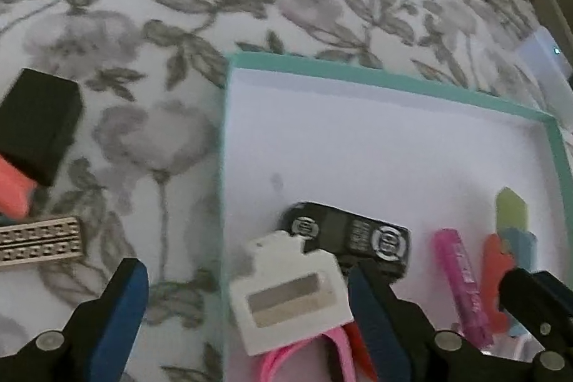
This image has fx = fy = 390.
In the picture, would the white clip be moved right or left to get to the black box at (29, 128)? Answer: left
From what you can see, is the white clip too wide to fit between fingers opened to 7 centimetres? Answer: no
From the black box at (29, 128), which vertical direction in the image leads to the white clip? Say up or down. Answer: down
